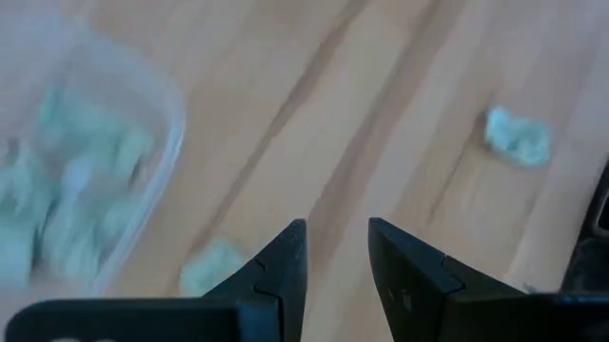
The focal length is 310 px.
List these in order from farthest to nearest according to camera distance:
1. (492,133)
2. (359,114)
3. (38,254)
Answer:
1. (492,133)
2. (359,114)
3. (38,254)

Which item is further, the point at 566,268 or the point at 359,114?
the point at 566,268

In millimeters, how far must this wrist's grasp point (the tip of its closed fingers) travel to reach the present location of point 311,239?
73

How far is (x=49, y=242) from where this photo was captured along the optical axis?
0.142 m

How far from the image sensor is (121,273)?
6.04 inches

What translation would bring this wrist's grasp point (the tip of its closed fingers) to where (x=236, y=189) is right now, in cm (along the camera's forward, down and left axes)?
(6.3, -1.1, 5.0)

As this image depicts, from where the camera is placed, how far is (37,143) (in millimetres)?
151

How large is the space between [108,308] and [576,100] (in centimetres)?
32.8

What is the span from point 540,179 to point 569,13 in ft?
0.490

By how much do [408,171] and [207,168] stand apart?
0.125m

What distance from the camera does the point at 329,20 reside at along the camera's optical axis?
0.658 feet

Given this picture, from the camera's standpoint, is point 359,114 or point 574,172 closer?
point 359,114

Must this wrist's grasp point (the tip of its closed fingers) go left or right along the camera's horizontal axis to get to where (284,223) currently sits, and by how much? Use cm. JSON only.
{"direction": "left", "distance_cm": 2.3}

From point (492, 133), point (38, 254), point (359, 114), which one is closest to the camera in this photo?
point (38, 254)

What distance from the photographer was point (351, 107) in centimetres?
19.6

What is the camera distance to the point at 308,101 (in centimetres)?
19.0

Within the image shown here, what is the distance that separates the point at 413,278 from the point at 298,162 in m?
0.120

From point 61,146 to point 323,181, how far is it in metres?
0.138

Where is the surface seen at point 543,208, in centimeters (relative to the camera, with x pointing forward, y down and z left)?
(22.4, 2.5, -17.4)

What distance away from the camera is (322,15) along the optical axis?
7.86 inches

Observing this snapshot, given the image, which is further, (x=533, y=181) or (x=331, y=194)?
(x=533, y=181)

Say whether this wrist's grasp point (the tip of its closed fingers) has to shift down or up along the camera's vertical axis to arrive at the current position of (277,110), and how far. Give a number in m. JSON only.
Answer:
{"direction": "up", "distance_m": 0.057}

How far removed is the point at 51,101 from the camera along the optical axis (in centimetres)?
15.6

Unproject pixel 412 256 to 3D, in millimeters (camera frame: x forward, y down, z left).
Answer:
(75, 20, -26)

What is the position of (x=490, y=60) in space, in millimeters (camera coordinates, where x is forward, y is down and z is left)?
(229, -86, -138)

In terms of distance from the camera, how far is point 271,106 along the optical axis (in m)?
0.184

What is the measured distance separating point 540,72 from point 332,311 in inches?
9.49
